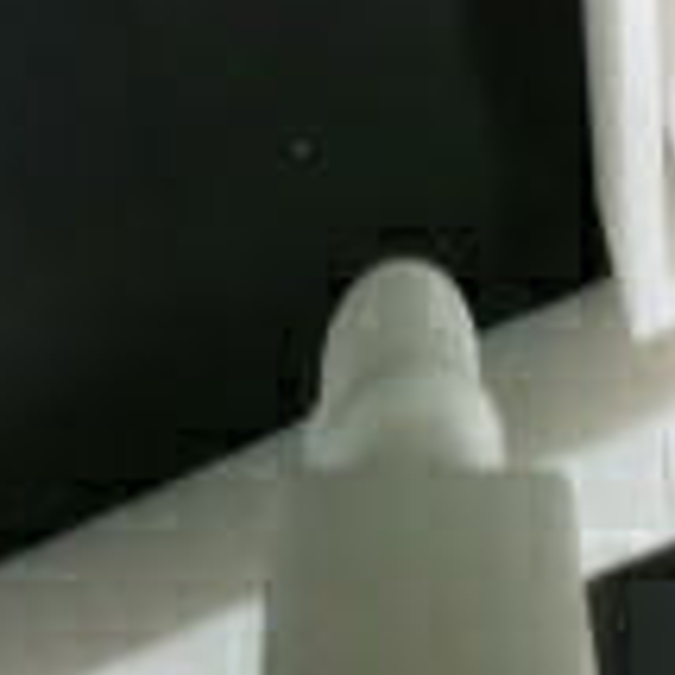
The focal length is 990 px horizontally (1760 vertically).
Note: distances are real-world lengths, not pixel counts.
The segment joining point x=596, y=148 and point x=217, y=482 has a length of 93 millimetres.
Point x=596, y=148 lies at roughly 204 millimetres from the camera.
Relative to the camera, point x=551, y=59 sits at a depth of 202 millimetres.
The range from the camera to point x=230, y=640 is 208 millimetres.
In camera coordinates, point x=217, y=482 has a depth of 228 millimetres.
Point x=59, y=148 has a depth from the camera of 204 millimetres.
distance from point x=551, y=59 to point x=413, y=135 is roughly 29 millimetres
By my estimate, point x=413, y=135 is 206 millimetres from the camera.
